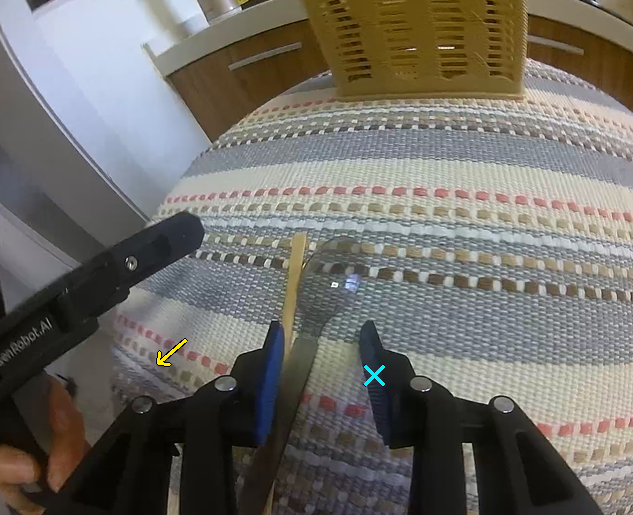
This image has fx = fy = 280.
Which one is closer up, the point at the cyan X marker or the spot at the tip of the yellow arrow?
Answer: the point at the cyan X marker
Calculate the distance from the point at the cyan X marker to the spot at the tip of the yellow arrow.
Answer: 15 cm
